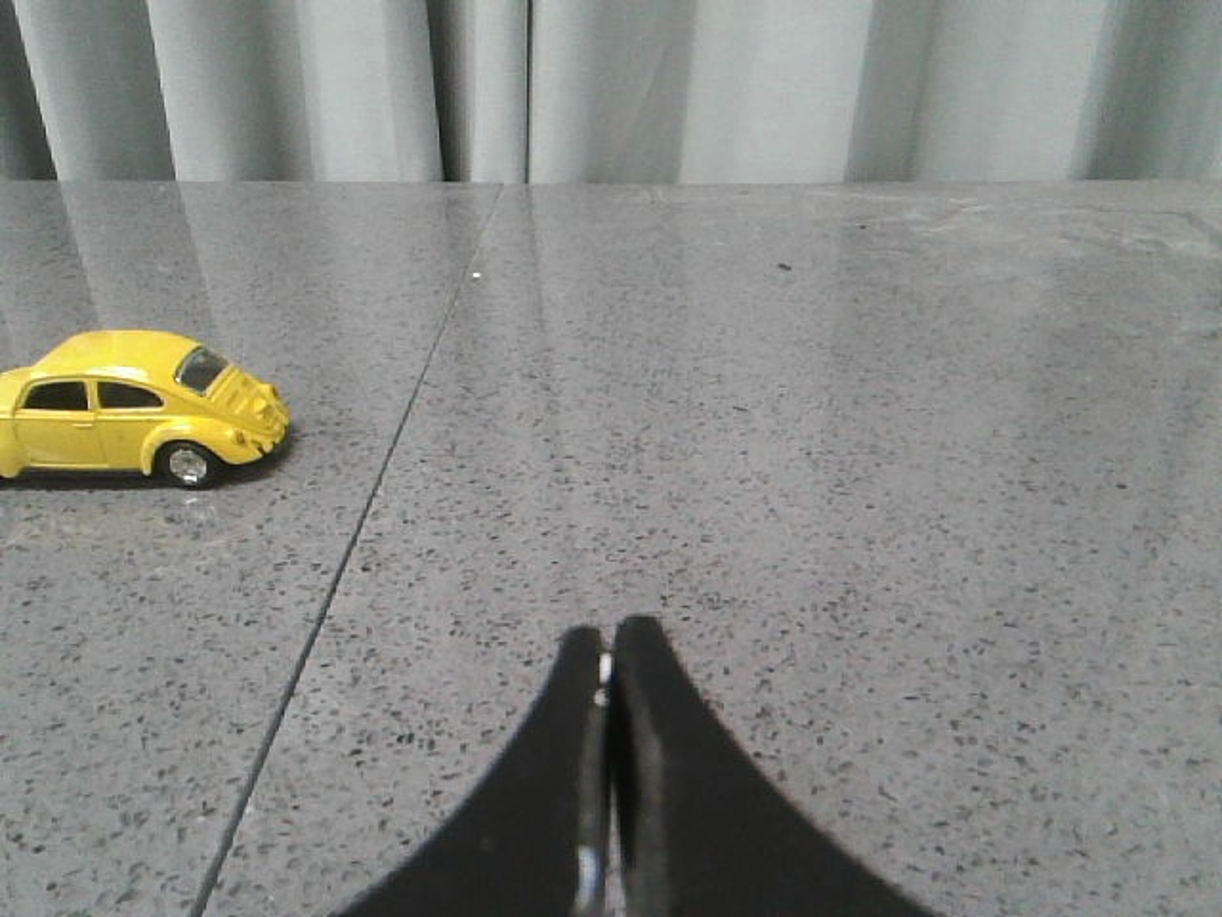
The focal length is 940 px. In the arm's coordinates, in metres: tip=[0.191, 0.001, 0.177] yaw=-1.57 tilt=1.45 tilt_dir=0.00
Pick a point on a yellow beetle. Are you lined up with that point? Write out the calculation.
Yellow beetle: pixel (146, 402)
Spot straight below the gripper: below the image
Gap right in the image ≈ -0.147 m
Gap up in the image ≈ 0.175 m
Image right, in the arm's axes = (cos(yaw), sin(yaw)) = (cos(-1.57), sin(-1.57)) = (0.001, -1.000)
Image up, in the arm's axes = (-sin(yaw), cos(yaw)) = (1.000, 0.001)
Move = gap right × image right + gap up × image up = -0.147 × (0.001, -1.000) + 0.175 × (1.000, 0.001) = (0.175, 0.147) m
Target = tip + move = (0.191, 0.001) + (0.175, 0.147) = (0.366, 0.148) m
Length of the move = √(0.175² + 0.147²) = 0.229 m
Lined up (within 0.02 m)? 0.229 ≥ 0.02, so no
